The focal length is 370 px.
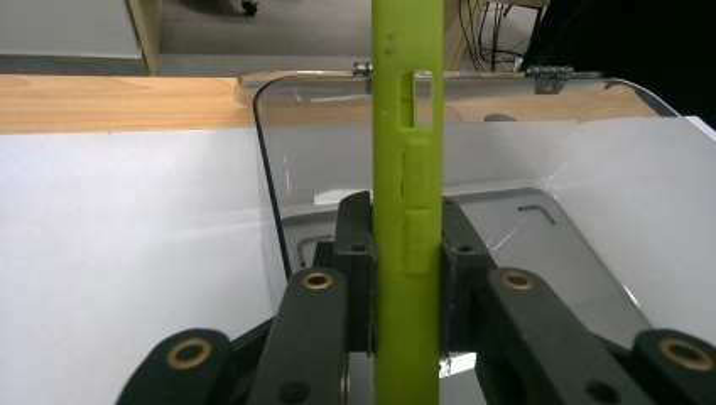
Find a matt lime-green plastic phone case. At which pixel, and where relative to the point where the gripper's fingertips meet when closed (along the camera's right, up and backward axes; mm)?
[407,211], offset (1, 5, 30)

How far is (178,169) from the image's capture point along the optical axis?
0.783 feet

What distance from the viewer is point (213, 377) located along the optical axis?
0.178 feet

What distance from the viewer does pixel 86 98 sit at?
29.2 centimetres

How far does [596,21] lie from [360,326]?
142.0cm

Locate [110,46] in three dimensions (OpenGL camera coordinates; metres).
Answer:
(-0.794, 0.499, -1.160)

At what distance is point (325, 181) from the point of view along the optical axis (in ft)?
0.829

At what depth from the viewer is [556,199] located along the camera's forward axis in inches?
11.28

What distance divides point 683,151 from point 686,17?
3.512 ft

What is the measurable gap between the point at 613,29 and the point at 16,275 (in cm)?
150.0

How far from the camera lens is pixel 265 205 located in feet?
0.768

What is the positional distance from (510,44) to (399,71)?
2100 mm

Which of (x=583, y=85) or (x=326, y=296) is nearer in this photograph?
(x=326, y=296)

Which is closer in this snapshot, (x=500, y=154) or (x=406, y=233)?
(x=406, y=233)

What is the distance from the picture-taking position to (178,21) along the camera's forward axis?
152.8 centimetres

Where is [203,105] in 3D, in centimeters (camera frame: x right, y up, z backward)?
(-13.2, 8.2, -30.9)

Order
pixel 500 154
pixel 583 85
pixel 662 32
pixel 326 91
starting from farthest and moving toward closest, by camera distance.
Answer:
pixel 662 32 → pixel 500 154 → pixel 583 85 → pixel 326 91

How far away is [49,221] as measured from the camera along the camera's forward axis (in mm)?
200
